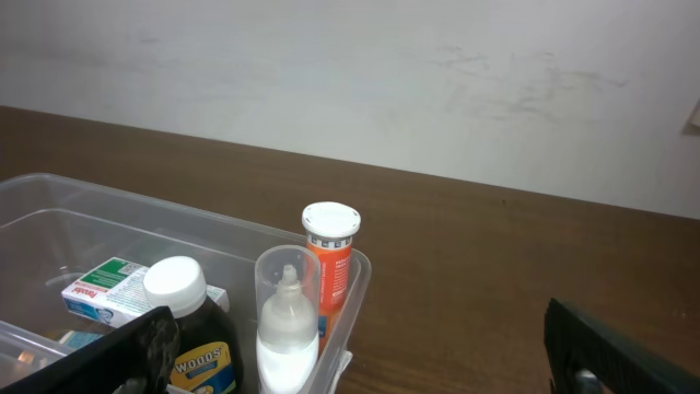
Prompt: The container at <76, 203>: less than 10 inches from camera?
Response: No

Prompt: From this vantage point, how far off is the point at <434, 131>? Roughly is fine. Tell me briefly.
Response: Maybe 23 inches.

Prompt: Give me the range from the camera to the point at <481, 87>. Roughly is fine. Answer in a sentence.
Response: I'd estimate 21 inches.

Prompt: Camera-to-point at <345, 137> range? Roughly is fine. Answer in a sentence.
Response: The depth is 25 inches.

Prompt: Seen from the camera, which is farther off, the point at <370, 299> or the point at <264, 48>? Answer in a sentence.
Response: The farther one is the point at <264, 48>.

